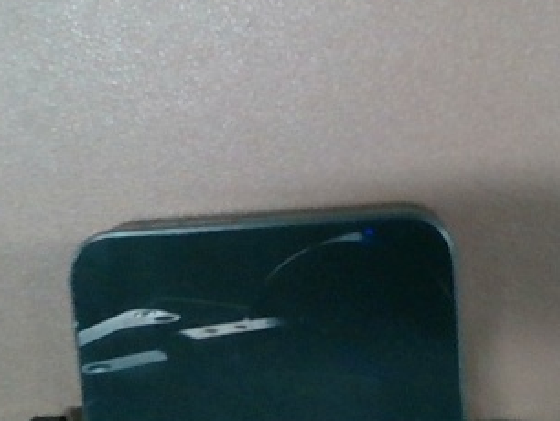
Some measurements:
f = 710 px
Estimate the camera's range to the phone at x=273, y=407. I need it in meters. The image puts the phone at x=273, y=407 at a depth of 0.136 metres.
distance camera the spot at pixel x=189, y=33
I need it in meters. The spot at pixel x=189, y=33 is at a depth of 0.143 metres.
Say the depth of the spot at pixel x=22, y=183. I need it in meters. From the viewpoint of this photo, the spot at pixel x=22, y=183 is 0.152 metres away.
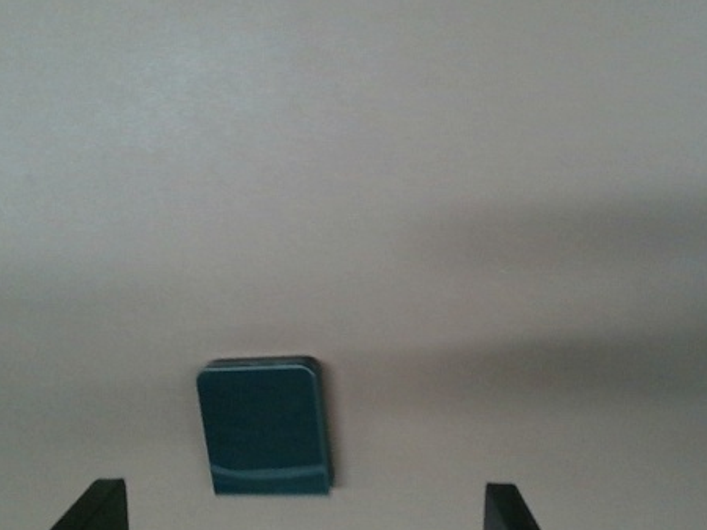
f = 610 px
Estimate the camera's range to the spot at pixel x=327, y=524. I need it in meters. The image puts the spot at pixel x=327, y=524 at a depth of 0.377 metres.
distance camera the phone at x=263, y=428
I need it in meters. The phone at x=263, y=428 is at a depth of 0.355 metres.
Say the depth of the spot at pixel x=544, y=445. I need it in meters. From the viewpoint of this photo, the spot at pixel x=544, y=445 is 0.346 metres away.
